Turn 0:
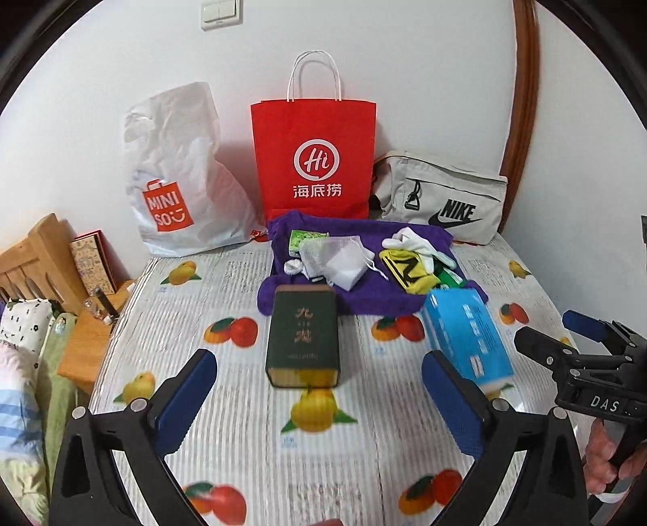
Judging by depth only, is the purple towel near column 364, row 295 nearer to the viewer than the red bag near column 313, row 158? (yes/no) yes
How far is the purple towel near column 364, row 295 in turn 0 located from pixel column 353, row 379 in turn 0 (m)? 0.118
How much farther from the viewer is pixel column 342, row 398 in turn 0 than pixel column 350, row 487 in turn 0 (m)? 0.081
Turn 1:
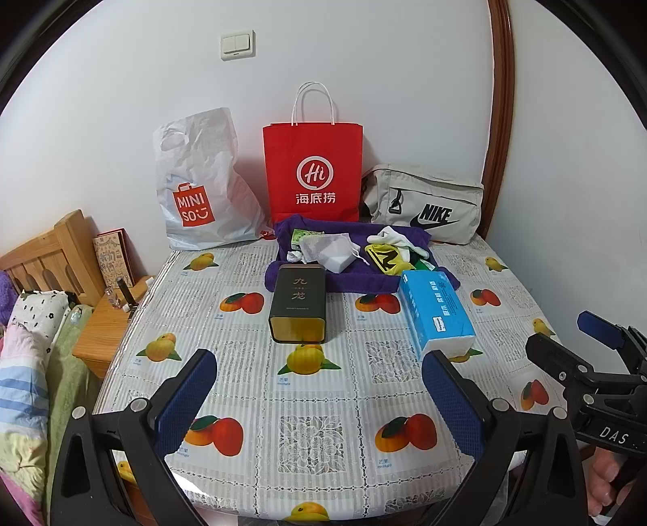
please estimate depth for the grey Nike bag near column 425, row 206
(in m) 0.568
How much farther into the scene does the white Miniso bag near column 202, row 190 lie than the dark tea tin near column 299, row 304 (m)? 0.097
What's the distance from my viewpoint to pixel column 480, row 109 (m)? 0.533
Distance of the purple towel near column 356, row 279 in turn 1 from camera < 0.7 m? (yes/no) yes
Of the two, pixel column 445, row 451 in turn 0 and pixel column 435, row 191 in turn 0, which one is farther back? pixel column 435, row 191 in turn 0
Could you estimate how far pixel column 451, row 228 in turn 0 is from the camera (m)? 0.491
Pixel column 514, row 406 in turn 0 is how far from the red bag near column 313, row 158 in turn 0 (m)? 0.534
